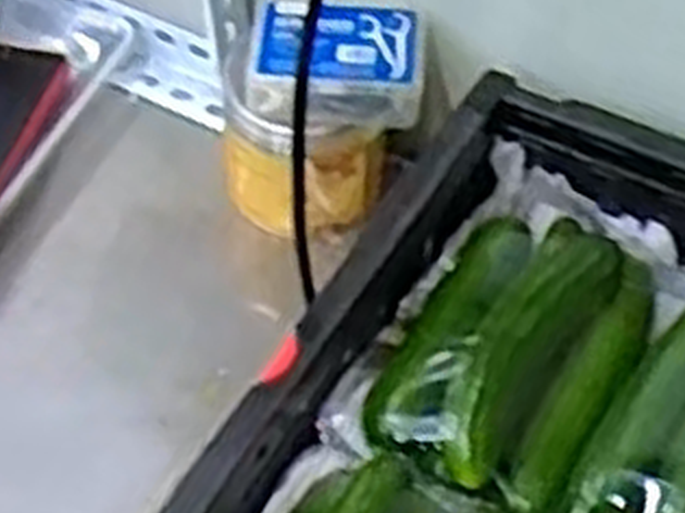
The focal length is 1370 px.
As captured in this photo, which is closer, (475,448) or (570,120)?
(475,448)

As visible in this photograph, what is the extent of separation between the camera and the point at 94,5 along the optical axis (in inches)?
32.51

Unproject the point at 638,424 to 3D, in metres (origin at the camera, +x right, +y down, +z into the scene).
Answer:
(0.117, 0.067, 0.566)

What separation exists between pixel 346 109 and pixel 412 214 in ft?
0.259

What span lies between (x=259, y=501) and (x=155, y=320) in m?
0.148

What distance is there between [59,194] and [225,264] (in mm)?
111

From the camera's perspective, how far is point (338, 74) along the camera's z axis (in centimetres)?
64.9

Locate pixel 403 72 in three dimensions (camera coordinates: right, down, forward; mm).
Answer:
(28, -87, 654)

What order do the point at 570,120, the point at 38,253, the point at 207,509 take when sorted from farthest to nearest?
the point at 38,253, the point at 570,120, the point at 207,509

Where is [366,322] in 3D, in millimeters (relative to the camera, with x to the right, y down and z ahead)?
(10, 30, 633)

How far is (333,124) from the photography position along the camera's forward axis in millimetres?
668

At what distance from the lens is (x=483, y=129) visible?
0.650 meters

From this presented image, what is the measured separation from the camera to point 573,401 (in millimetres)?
604

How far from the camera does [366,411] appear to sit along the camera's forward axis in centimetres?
59.5

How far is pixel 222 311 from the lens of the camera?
70.5 cm

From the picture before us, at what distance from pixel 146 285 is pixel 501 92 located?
0.668 feet

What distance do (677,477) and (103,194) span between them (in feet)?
1.199

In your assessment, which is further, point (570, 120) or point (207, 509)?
point (570, 120)

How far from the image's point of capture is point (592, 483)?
55.2 centimetres

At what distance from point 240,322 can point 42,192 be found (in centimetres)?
14.1

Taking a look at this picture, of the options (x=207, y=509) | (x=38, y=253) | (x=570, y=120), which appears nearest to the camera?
(x=207, y=509)

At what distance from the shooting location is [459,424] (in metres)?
0.570
